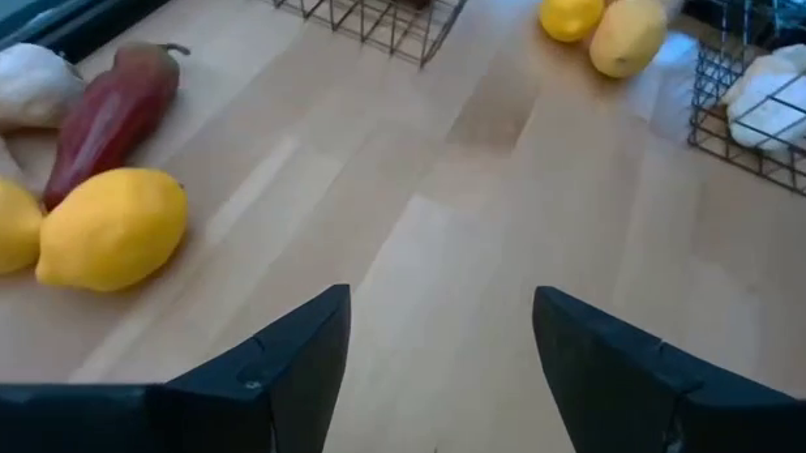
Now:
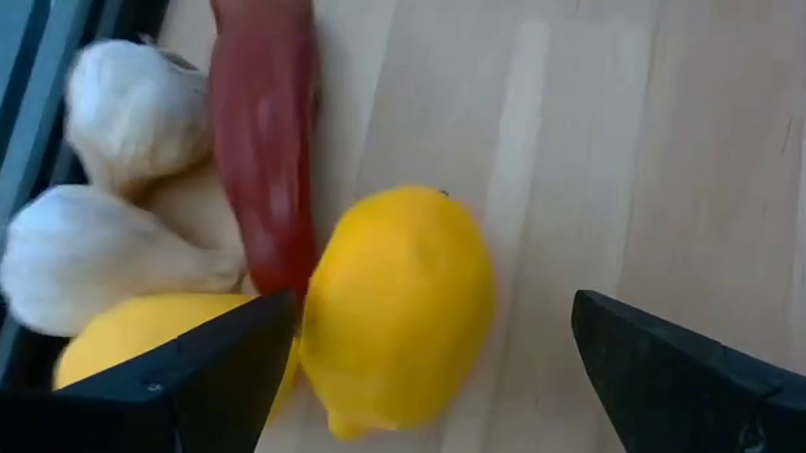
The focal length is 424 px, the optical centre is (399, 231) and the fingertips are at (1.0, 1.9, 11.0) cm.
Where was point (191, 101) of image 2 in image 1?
[70, 93]
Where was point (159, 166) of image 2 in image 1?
[27, 115]
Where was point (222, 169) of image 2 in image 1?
[64, 129]
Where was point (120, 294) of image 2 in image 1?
out of view
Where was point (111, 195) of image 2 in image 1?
out of view
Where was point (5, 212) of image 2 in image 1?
out of view
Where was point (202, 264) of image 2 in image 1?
[17, 177]
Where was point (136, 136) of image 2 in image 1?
[21, 92]
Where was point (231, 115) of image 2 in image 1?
[87, 107]
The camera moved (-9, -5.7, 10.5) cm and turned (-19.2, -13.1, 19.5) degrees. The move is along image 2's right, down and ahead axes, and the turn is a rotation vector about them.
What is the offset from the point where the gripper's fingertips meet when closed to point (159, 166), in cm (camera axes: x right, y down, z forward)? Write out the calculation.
In image 1: (27, 115)
Lens distortion: small
With the camera's turn undone = (27, 115) rotated by (19.2, 13.1, -19.5) degrees = (108, 94)
Disparity in y = 94 - 166 = -72 px
Pixels from centre = 94 - 231 = -137 px
Depth = (focal length * move down - pixels from centre * move ahead) / disparity = (424 * (-5.7) - (-137) * 10.5) / (-72) = (-2416.8 - (-1438.5)) / (-72) = -978.3 / (-72) = 13.6 cm
Right of the camera = (x - centre x) * depth / focal length = (159 - 399) * 13.6 / 424 = -7.7 cm
Down from the camera = (y - centre y) * depth / focal length = (166 - 231) * 13.6 / 424 = -2.1 cm
Offset = (right, down, depth) - fingertips = (-7.7, -2.1, 13.6) - (1.0, 1.9, 11.0) = (-8.7, -4.0, 2.6) cm
Between the fingers? no
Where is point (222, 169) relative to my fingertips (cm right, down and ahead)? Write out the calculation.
In image 1: (64, 129)
Lens distortion: small
With the camera's turn undone = (64, 129) rotated by (19.2, 13.1, -19.5) degrees = (141, 94)
Disparity in x = 141 - 222 = -81 px
Pixels from centre = 141 - 399 = -258 px
Depth = (focal length * move right - pixels from centre * move ahead) / disparity = (424 * (-9) - (-258) * 10.5) / (-81) = (-3816 - (-2709)) / (-81) = -1107 / (-81) = 13.7 cm
Right of the camera = (x - centre x) * depth / focal length = (222 - 399) * 13.7 / 424 = -5.7 cm
Down from the camera = (y - centre y) * depth / focal length = (169 - 231) * 13.7 / 424 = -2.0 cm
Offset = (right, down, depth) - fingertips = (-5.7, -2.0, 13.7) - (1.0, 1.9, 11.0) = (-6.7, -3.9, 2.7) cm
Between the fingers? no
